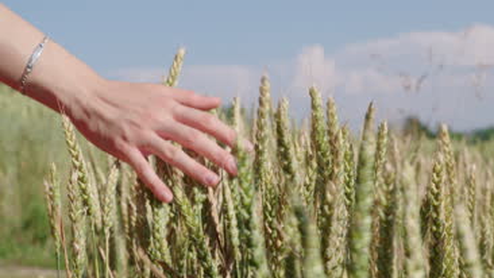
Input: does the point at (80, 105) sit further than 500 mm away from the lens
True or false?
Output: True.
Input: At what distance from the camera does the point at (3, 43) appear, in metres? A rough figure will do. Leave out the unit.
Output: 0.96
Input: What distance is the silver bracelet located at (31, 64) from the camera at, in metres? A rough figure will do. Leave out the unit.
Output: 0.95
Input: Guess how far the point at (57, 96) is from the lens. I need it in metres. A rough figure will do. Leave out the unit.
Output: 0.95
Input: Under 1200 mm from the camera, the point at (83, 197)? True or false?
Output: True.
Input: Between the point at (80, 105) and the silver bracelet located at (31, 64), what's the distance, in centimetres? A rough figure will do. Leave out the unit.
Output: 6
